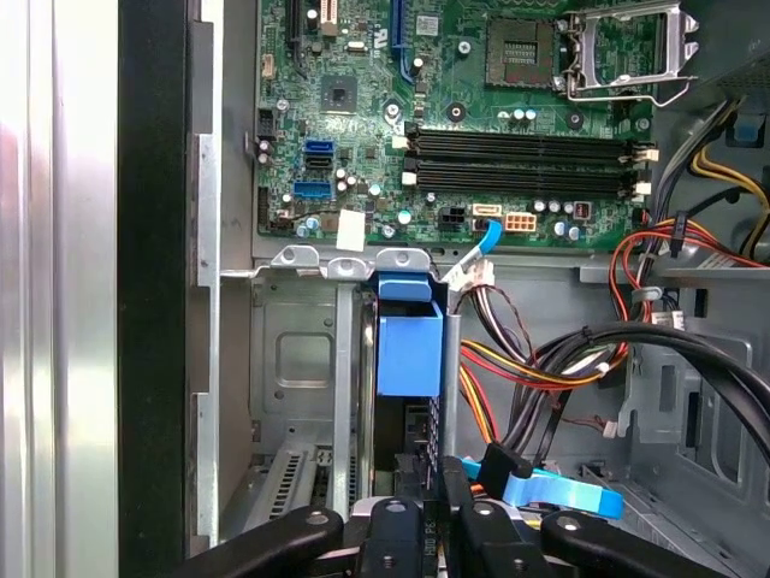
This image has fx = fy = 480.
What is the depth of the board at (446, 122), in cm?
30.3
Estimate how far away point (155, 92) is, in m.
0.133
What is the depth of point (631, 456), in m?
0.322
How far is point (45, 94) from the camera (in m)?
0.299
